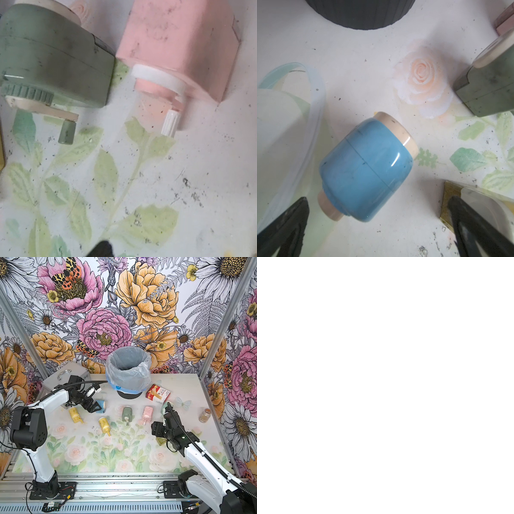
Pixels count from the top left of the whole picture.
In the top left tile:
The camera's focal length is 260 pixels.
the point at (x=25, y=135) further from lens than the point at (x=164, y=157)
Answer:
yes
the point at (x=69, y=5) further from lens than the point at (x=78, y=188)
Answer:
yes
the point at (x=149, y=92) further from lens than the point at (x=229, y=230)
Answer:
no
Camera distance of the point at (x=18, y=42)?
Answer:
211 mm
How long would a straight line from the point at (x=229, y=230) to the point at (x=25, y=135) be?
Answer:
233 mm
